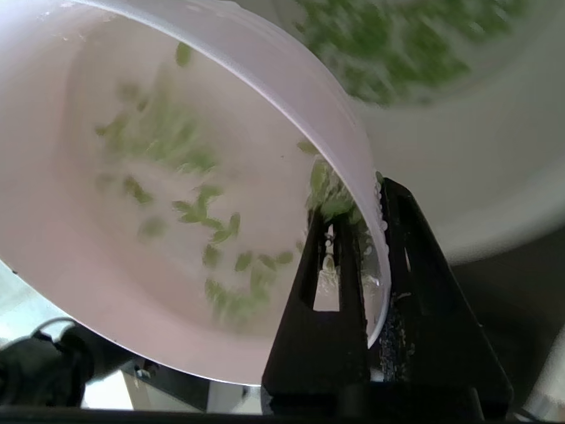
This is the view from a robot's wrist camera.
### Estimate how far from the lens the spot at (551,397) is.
approx. 35 centimetres

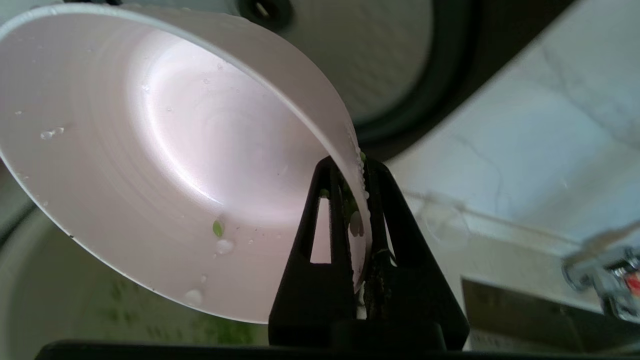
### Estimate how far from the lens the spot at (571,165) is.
approx. 49 centimetres

